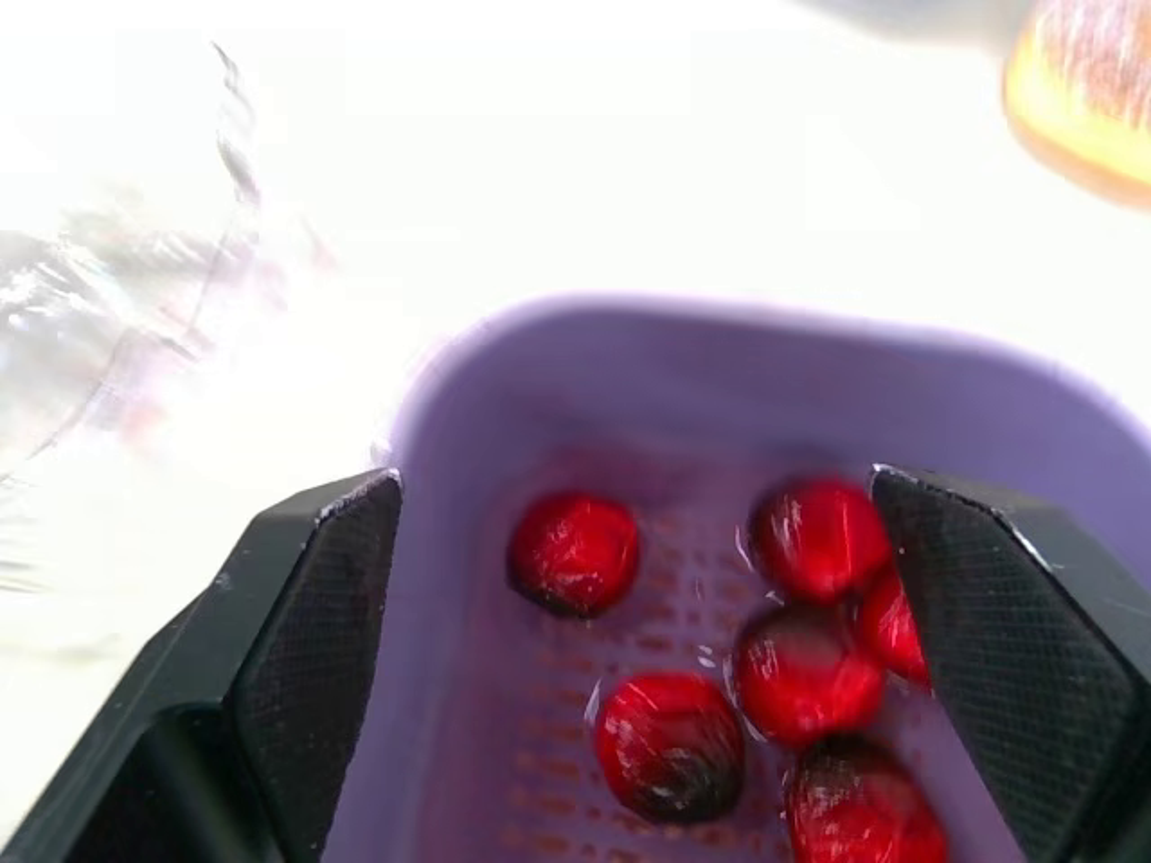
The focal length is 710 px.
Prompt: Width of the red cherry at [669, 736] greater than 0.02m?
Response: yes

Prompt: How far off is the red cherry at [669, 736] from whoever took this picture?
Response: 14.8cm

